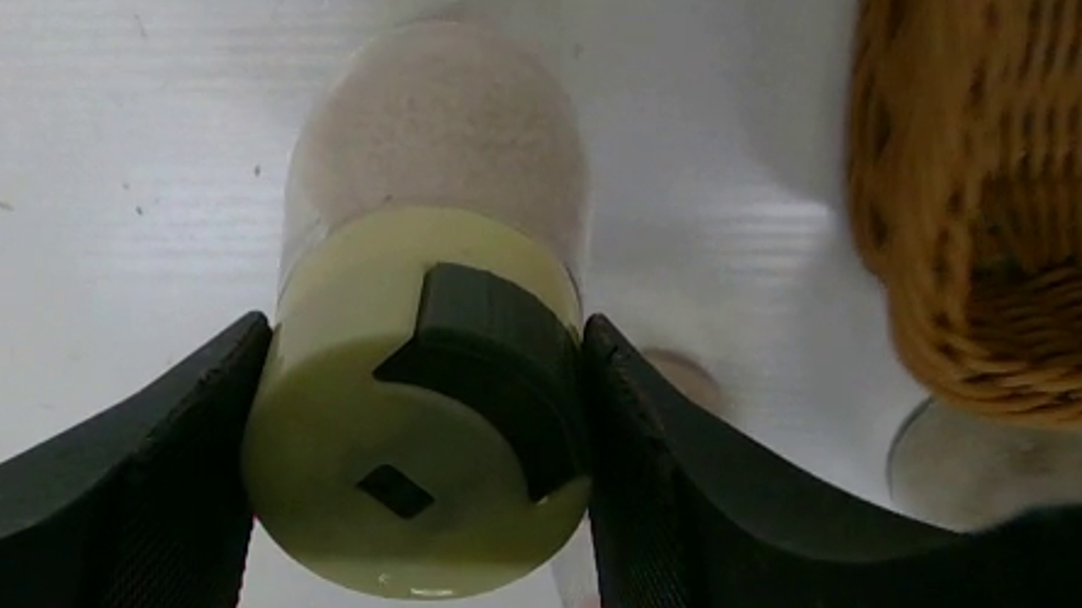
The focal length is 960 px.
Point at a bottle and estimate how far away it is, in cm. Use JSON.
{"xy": [416, 463], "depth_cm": 12.0}
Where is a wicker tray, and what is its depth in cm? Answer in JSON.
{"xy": [1041, 161], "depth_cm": 24.6}
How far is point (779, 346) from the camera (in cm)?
28.0
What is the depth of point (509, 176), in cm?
15.3
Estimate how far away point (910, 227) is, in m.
0.20
